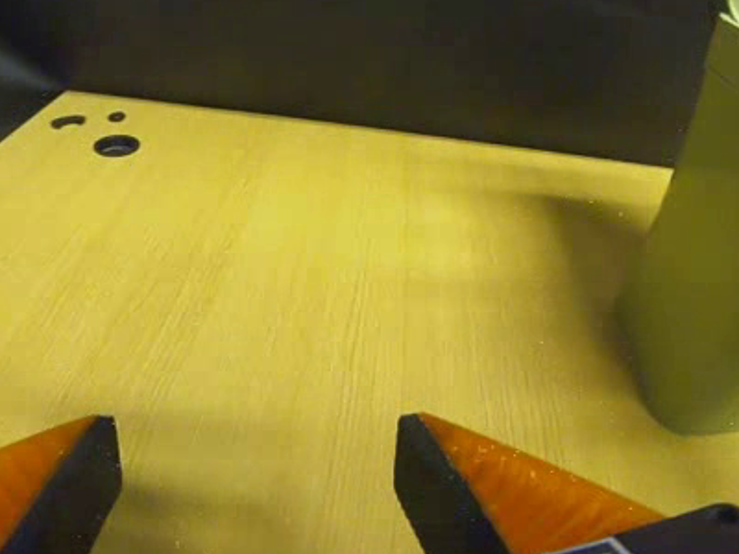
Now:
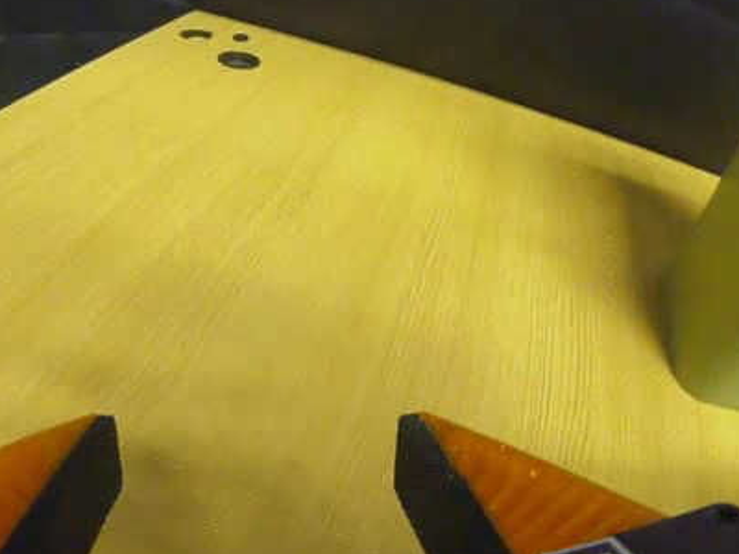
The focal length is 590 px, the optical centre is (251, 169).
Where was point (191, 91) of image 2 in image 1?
[76, 184]
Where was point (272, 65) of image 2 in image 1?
[154, 144]
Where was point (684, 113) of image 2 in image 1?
[615, 121]
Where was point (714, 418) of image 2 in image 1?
[698, 444]
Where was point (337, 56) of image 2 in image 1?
[223, 117]
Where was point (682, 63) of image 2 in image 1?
[599, 64]
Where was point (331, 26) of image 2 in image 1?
[210, 89]
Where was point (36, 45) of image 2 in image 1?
out of view
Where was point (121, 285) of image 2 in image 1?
hidden
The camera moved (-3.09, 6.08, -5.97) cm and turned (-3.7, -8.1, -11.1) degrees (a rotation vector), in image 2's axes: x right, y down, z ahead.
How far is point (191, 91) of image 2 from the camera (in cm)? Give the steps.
In image 1: (76, 184)
Lens distortion: too large to triangulate
Estimated depth ≈ 65.8 cm
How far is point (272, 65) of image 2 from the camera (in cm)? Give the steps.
In image 1: (154, 144)
Lens distortion: too large to triangulate
Estimated depth ≈ 74.5 cm
